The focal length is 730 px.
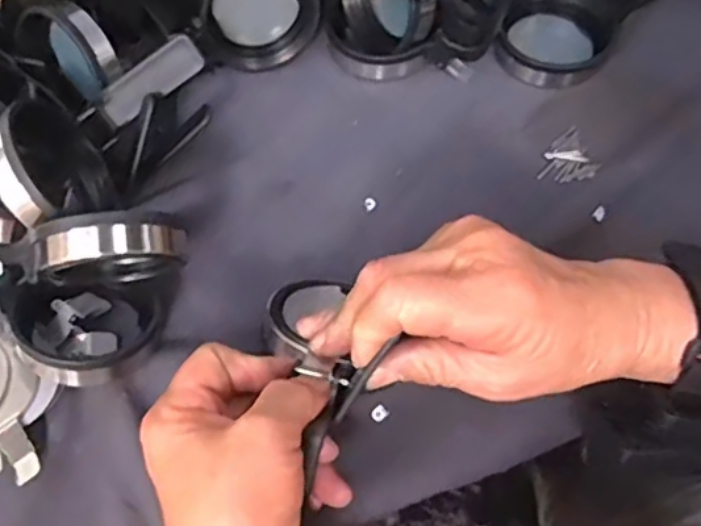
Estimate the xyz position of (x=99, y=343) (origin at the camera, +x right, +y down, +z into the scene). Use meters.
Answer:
(-0.129, 0.041, 0.357)

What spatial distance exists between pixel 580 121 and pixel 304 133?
0.550 ft

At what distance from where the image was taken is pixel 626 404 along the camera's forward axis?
0.331 meters

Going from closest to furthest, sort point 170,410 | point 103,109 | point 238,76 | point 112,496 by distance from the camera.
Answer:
1. point 170,410
2. point 112,496
3. point 103,109
4. point 238,76

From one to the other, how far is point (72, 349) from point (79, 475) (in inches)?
2.55

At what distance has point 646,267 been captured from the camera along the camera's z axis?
33.0 centimetres

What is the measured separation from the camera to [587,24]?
19.95 inches

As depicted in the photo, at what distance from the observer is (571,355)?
0.293m

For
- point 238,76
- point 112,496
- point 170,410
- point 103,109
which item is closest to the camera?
point 170,410

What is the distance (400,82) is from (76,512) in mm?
321

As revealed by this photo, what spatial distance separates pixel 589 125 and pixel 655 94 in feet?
0.168

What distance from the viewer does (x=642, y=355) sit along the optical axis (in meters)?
0.304

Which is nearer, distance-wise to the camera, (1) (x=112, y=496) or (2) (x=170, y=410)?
(2) (x=170, y=410)

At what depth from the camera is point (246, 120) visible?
1.473 feet

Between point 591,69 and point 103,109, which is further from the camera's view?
point 591,69

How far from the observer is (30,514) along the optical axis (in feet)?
1.021

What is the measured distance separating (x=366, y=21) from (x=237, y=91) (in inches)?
3.88

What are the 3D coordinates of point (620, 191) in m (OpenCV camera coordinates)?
(0.152, -0.040, 0.454)

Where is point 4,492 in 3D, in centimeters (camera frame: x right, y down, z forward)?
(-16.1, 10.7, 31.4)

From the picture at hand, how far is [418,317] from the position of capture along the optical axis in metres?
0.273

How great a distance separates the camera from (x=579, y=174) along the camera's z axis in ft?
1.487

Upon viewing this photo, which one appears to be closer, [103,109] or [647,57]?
[103,109]
